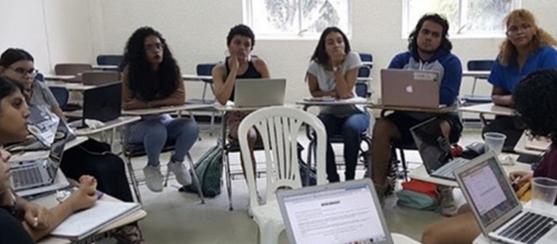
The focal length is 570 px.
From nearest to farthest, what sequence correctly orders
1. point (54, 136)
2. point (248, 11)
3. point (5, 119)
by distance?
point (5, 119)
point (54, 136)
point (248, 11)

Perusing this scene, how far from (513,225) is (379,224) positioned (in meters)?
0.45

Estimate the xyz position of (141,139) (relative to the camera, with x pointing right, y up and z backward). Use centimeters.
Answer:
(-94, -13, -405)

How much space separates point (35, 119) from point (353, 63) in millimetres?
2229

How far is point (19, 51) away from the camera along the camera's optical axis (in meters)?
3.80

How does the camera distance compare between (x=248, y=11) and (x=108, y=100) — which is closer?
(x=108, y=100)

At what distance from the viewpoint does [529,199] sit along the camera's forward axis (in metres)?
1.97

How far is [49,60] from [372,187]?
19.0 feet

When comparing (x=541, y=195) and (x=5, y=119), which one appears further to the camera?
(x=5, y=119)

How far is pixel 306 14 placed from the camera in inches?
276

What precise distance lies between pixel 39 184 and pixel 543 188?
1.79 m

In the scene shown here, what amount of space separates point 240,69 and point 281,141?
4.35ft

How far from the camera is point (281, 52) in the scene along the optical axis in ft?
23.0

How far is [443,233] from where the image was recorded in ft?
6.96

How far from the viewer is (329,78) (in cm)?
433

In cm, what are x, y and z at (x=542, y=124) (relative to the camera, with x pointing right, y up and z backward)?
(93, -1, -191)

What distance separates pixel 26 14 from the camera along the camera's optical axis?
620cm

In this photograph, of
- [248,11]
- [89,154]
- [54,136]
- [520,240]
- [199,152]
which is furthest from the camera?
[248,11]

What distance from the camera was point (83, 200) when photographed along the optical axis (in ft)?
6.50

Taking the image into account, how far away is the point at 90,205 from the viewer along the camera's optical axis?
2.00 metres

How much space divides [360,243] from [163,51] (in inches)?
120

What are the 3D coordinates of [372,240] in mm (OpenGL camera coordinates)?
(258, -325, -1524)
